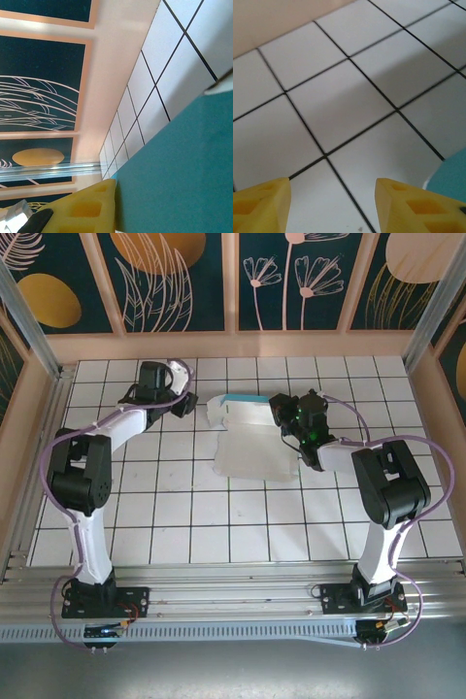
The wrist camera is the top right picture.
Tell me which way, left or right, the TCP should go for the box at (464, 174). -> right
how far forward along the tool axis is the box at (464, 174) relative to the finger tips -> 0.076 metres
